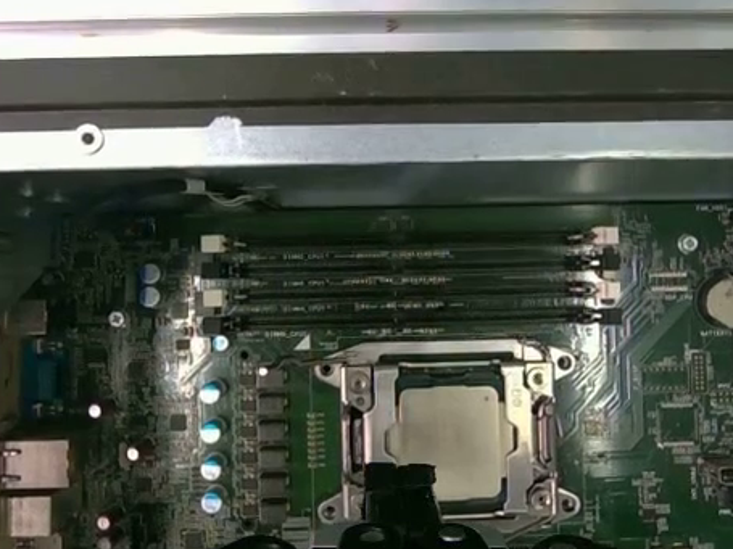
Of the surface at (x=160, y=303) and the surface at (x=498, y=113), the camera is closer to the surface at (x=498, y=113).
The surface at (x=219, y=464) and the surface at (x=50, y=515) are 2.4 in apart.
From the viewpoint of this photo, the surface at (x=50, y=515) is 8.8 in away.
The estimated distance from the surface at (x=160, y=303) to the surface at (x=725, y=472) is 9.0 in.
